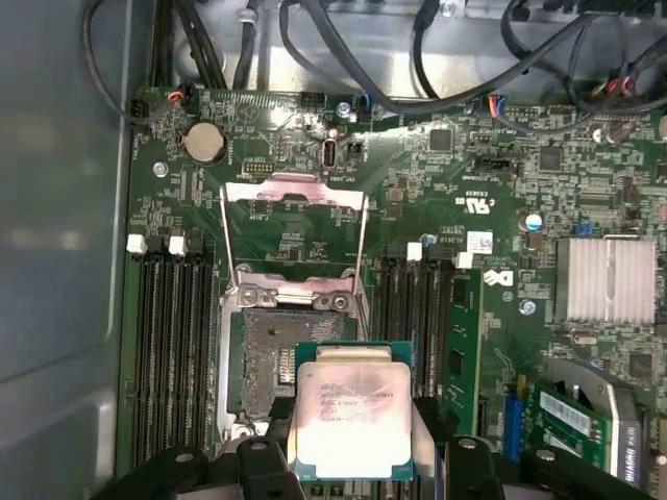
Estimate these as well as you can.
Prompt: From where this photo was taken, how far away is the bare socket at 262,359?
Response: about 211mm

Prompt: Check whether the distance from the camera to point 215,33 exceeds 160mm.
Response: yes

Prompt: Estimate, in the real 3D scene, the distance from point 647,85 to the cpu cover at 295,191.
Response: about 199mm

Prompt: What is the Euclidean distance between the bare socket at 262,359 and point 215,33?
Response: about 184mm

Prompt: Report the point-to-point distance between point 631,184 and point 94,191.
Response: about 269mm

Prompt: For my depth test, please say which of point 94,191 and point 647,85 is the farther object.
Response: point 647,85

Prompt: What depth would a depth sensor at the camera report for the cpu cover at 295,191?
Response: about 215mm

